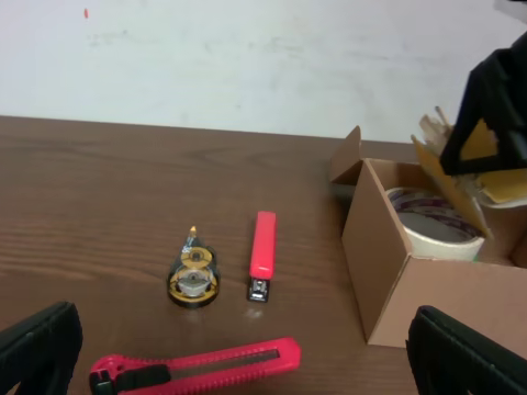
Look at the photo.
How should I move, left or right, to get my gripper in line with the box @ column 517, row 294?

Right.

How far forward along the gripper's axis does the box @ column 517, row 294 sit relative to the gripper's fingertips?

114 mm.

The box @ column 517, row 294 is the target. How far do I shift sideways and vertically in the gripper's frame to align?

Right by 185 mm and down by 90 mm.

